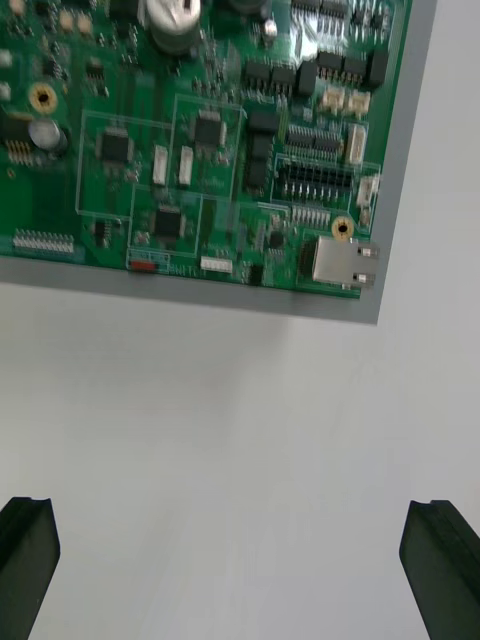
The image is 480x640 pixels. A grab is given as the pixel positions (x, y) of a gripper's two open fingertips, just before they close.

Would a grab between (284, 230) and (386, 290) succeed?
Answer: Yes

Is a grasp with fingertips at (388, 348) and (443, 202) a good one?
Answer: No

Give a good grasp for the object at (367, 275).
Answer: [[326, 308], [348, 210]]

